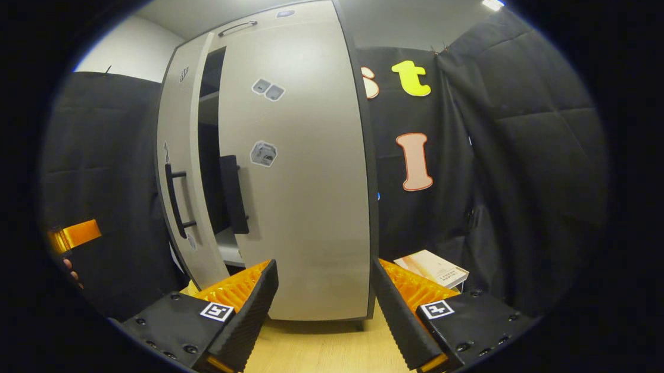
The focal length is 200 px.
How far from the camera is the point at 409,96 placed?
2.648 feet

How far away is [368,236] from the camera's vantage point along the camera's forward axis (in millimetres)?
309

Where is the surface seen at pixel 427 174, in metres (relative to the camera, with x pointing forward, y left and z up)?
(0.849, -0.478, 0.068)

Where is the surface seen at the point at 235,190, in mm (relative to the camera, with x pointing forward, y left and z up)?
(239, 135, -6)

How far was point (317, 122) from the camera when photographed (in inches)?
10.67

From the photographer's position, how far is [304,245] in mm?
303

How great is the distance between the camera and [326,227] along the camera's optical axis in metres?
0.300

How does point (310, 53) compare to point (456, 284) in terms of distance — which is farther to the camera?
point (456, 284)

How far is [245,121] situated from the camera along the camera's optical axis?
25.7cm

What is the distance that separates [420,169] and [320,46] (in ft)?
2.531

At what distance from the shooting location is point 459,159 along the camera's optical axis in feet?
2.623

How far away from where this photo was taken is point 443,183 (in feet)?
2.802

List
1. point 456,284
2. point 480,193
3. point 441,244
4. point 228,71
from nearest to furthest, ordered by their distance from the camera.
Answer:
point 228,71 → point 456,284 → point 480,193 → point 441,244

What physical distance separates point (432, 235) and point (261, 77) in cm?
105.3

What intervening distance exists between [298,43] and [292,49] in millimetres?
20

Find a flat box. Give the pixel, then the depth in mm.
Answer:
[432,268], 568 mm

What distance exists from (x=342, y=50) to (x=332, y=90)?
104 mm

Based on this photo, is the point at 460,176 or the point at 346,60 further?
the point at 460,176
